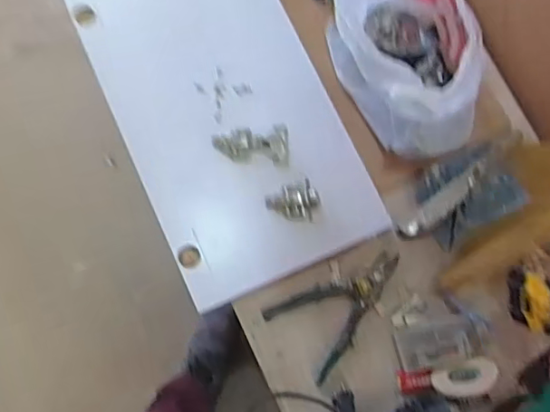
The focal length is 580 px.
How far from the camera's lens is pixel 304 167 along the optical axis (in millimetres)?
931

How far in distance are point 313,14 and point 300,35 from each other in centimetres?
4.7

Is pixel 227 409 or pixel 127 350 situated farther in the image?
pixel 127 350

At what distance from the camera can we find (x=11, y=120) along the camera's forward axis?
1500mm

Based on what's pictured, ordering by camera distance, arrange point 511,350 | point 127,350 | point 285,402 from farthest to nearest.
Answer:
1. point 127,350
2. point 511,350
3. point 285,402

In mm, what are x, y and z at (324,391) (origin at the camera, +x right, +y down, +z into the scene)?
(78, 290, 898)

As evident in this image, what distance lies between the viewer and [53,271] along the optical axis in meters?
1.48

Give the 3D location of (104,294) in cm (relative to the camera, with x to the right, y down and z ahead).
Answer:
(-44.9, 23.4, 150.6)

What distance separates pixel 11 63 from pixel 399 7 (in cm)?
106.9

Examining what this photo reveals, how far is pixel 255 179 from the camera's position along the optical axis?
3.032 ft

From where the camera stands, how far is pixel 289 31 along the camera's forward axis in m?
0.99

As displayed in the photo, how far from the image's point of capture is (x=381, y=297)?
3.054 feet

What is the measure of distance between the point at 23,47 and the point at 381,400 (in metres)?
1.31

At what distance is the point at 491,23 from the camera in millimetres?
1077

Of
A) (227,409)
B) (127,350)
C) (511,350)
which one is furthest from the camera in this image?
(127,350)

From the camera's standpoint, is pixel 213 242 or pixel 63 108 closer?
pixel 213 242

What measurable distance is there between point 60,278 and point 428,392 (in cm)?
100.5

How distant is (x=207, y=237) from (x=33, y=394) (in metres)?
0.82

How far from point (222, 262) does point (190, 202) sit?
4.23 inches

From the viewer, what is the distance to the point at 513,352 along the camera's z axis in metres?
0.99

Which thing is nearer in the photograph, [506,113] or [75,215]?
[506,113]

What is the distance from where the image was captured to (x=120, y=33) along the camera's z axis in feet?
3.17

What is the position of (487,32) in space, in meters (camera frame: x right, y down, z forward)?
(0.398, -0.327, 1.088)
